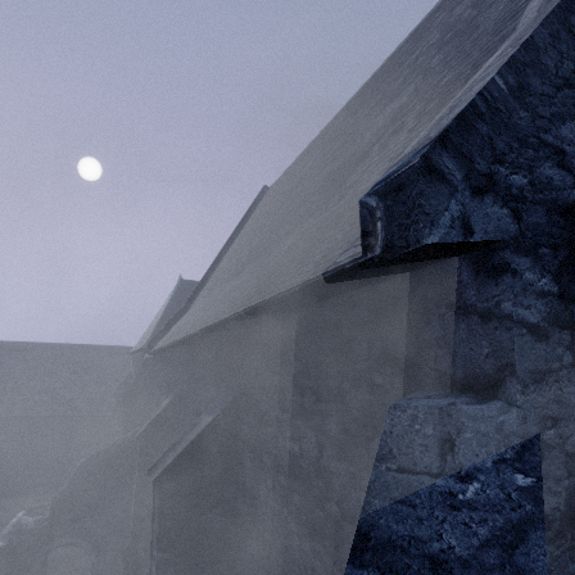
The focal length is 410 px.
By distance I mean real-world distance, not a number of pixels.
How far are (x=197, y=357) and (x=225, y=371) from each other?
7.16ft

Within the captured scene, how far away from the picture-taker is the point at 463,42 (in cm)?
514

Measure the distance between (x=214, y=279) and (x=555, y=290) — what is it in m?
11.2

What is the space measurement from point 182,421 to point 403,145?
763cm

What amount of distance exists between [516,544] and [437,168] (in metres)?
1.62

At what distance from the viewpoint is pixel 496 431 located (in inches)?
74.6

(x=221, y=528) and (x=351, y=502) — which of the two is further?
(x=221, y=528)

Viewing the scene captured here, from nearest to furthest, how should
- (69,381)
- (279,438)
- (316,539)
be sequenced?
(316,539), (279,438), (69,381)

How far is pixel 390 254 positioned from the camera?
2190 millimetres

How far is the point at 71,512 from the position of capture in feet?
35.8

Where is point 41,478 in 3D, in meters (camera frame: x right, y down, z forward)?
(-14.68, 11.39, 22.50)

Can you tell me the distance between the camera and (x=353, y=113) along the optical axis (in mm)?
9193

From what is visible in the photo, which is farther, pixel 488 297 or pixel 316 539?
pixel 316 539

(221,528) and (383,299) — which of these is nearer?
(383,299)

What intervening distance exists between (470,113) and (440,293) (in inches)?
38.0

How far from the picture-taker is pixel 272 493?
14.5 feet

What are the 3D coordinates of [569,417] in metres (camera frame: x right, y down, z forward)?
(1.45, 0.69, 2.16)

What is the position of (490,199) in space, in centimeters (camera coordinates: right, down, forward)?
(102, -43, 220)

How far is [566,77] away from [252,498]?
500 centimetres

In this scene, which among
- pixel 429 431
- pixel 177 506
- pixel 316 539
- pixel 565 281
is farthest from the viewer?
pixel 177 506

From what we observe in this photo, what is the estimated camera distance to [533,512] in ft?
5.07

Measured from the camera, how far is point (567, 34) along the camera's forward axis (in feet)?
9.05

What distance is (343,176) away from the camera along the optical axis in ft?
20.3
